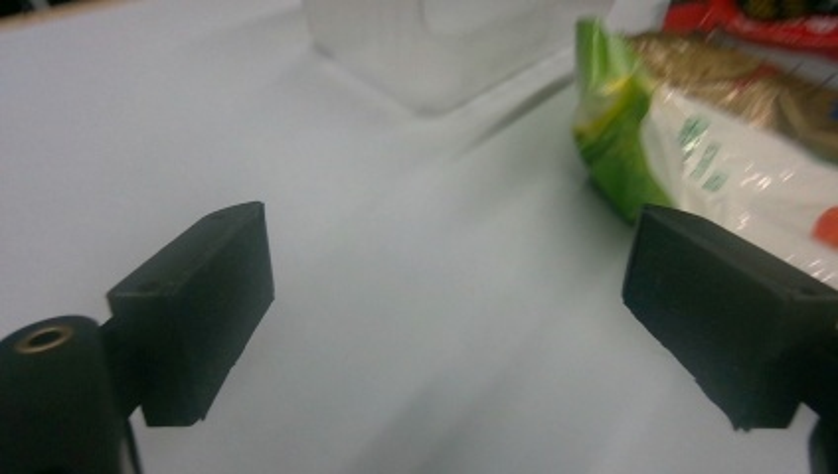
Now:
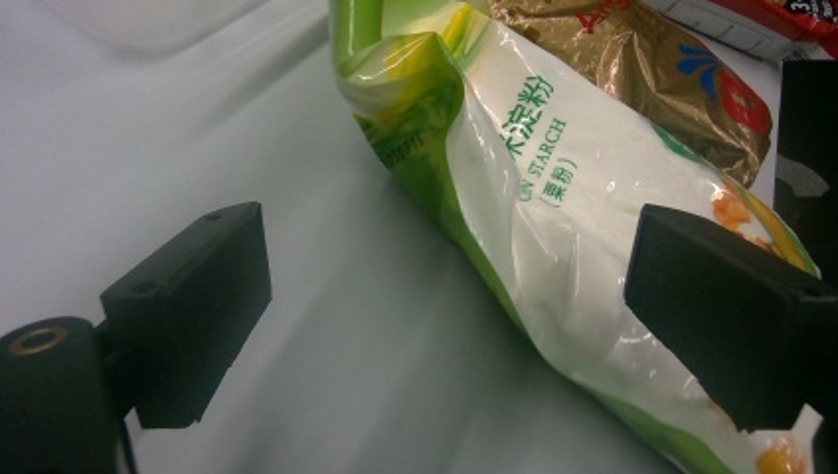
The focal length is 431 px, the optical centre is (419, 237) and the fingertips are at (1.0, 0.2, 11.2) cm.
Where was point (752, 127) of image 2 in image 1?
out of view
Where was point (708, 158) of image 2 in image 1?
out of view
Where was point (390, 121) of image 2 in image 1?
[599, 129]
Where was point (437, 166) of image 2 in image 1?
[627, 158]
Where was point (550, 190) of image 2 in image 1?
[708, 186]
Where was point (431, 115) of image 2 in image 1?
[626, 124]
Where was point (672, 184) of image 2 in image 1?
[818, 186]
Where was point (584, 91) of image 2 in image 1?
[736, 125]
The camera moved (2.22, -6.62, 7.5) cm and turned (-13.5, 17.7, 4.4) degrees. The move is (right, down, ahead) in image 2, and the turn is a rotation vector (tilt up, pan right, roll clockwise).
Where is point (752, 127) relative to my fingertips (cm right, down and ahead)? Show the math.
Match in image 1: out of view, so can't triangulate
Depth ≈ 19.1 cm
Right of the camera ≈ 15.0 cm
Down from the camera ≈ -4.9 cm
Offset = (right, down, depth) − fingertips = (15.0, -4.9, 19.1) − (1.0, 0.2, 11.2) = (14.0, -5.1, 7.9) cm
Between the fingers? no
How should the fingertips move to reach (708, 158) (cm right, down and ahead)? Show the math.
Match in image 1: out of view, so can't triangulate
Depth ≈ 18.3 cm
Right of the camera = (x − centre x) × depth / focal length = (708 − 419) × 18.3 / 431 = 12.3 cm
Down from the camera = (y − centre y) × depth / focal length = (158 − 237) × 18.3 / 431 = -3.4 cm
Offset = (right, down, depth) − fingertips = (12.3, -3.4, 18.3) − (1.0, 0.2, 11.2) = (11.3, -3.6, 7.1) cm
Between the fingers? no
